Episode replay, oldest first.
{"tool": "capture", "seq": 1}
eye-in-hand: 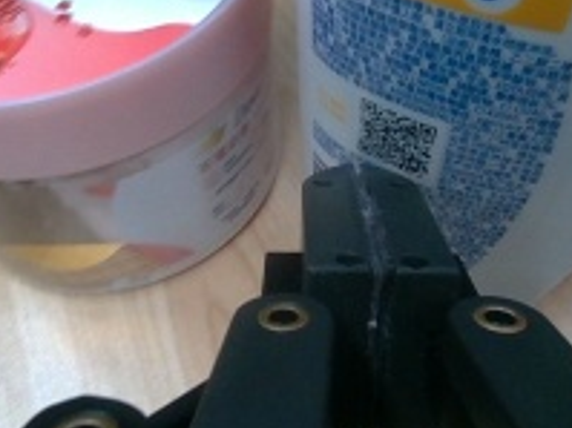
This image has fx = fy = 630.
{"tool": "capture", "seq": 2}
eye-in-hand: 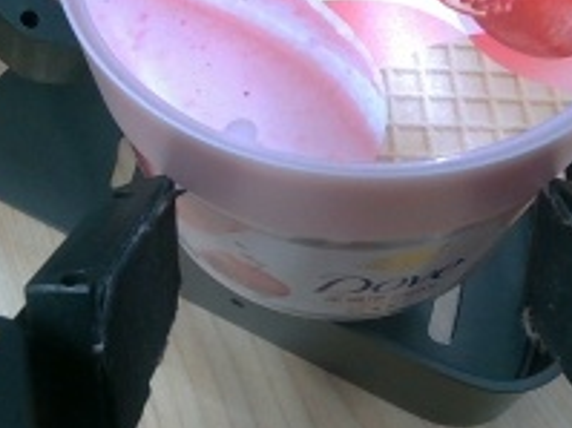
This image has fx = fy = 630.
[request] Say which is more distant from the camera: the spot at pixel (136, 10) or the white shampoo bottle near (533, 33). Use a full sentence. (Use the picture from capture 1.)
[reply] Of the spot at pixel (136, 10) and the white shampoo bottle near (533, 33), the one with the larger depth is the spot at pixel (136, 10).
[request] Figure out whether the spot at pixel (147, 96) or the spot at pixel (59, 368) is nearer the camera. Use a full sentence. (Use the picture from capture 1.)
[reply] When the spot at pixel (59, 368) and the spot at pixel (147, 96) are compared by distance to the camera, the closer is the spot at pixel (147, 96).
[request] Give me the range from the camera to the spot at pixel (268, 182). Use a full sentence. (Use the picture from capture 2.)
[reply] The camera sees the spot at pixel (268, 182) at a depth of 7.2 cm.
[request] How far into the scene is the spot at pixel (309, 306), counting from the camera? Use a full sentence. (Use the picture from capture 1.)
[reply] Measured from the camera, the spot at pixel (309, 306) is 7.3 cm away.
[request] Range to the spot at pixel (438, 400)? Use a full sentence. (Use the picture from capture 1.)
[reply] From the lens, the spot at pixel (438, 400) is about 7.7 cm away.
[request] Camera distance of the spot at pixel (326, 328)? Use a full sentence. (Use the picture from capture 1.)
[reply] Relative to the camera, the spot at pixel (326, 328) sits at a depth of 6.9 cm.
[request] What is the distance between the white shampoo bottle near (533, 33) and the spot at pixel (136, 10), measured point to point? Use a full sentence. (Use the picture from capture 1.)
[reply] Taking depth into account, the white shampoo bottle near (533, 33) and the spot at pixel (136, 10) are 7.1 cm apart.
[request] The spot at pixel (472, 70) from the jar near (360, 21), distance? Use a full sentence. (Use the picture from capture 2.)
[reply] The 3D distance between the spot at pixel (472, 70) and the jar near (360, 21) comes to 1.5 cm.
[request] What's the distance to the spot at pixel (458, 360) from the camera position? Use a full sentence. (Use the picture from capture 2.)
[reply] The distance from the camera to the spot at pixel (458, 360) is 19.5 cm.
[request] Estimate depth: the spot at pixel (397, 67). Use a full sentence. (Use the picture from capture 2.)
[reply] Relative to the camera, the spot at pixel (397, 67) sits at a depth of 7.4 cm.
